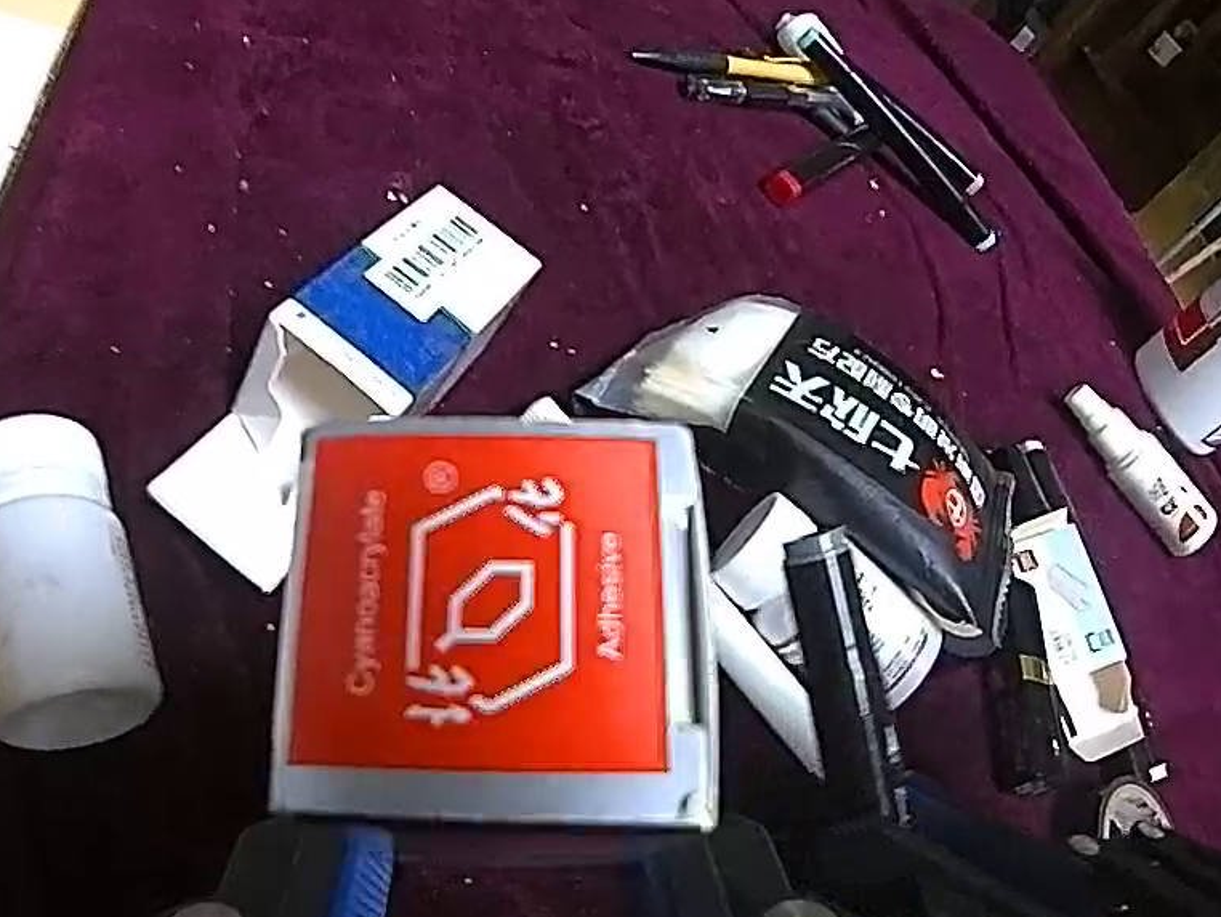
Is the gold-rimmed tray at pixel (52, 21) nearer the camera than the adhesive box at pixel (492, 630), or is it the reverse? The adhesive box.
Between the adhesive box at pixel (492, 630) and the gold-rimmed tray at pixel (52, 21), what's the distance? 21.3cm.
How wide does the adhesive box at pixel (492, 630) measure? 4.2cm.
